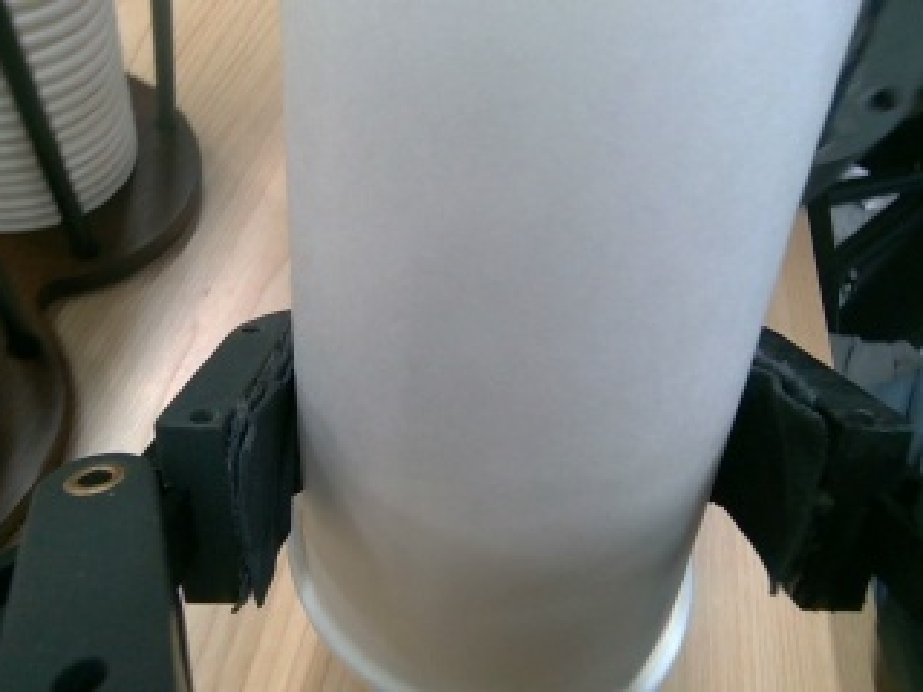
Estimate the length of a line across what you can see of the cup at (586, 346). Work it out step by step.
Actual size ≈ 5.4 cm
Edge pixels: (295, 346), (754, 346)
Size in pixels = 754 - 295 = 459 px
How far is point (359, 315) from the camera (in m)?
0.07
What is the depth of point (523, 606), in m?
0.08
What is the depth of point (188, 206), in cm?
22.4
